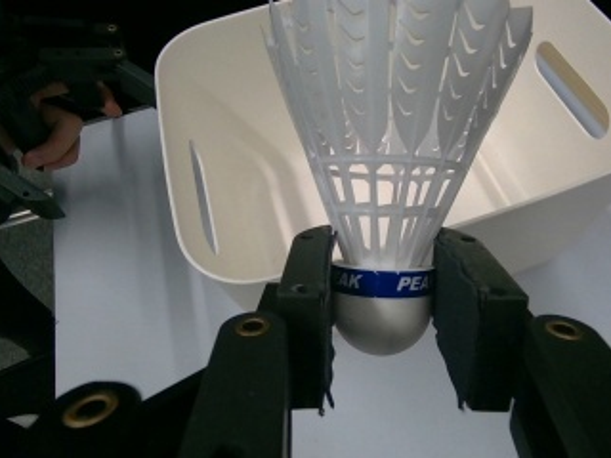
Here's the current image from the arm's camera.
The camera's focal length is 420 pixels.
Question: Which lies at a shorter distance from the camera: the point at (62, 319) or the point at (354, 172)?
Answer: Pretty sure it's the point at (354, 172).

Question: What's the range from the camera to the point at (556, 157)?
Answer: It's roughly 29.0 centimetres from the lens.

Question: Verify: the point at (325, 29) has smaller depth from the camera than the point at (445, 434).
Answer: Yep

